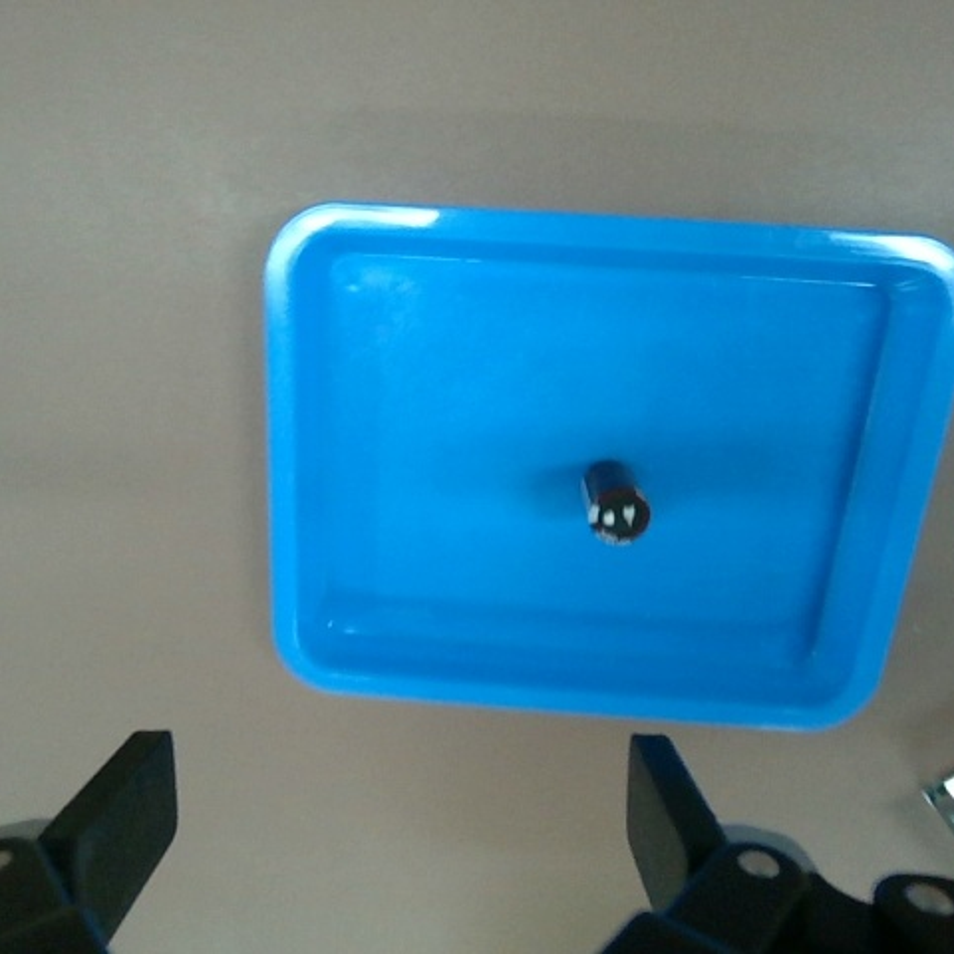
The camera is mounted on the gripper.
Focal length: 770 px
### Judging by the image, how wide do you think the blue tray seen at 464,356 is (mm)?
335

